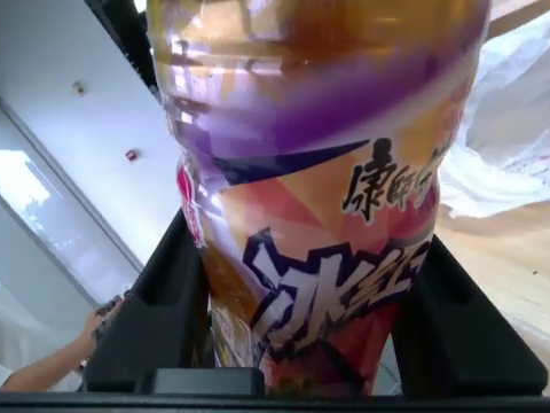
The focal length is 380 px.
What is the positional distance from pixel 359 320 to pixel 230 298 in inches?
1.15

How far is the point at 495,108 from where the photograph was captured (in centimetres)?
59.5

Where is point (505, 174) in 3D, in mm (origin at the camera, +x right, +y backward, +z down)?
(291, -478, -40)

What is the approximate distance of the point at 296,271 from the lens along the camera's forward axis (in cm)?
7.3

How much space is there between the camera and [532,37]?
1.799ft

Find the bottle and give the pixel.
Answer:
(324,195)

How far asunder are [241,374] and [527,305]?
364 mm

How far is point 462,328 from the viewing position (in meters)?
0.076

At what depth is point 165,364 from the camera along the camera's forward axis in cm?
6.7

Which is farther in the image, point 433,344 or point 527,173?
point 527,173

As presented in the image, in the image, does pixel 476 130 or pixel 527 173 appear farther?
pixel 476 130

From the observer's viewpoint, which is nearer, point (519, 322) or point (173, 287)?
point (173, 287)

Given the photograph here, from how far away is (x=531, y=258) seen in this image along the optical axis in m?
0.376

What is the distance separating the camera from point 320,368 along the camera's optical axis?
89 mm

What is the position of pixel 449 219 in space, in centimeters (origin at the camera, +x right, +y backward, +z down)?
(23.6, -51.3, 1.8)

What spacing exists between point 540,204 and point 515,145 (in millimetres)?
160

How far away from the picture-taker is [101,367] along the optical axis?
2.57 inches

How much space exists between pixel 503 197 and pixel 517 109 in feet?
0.769
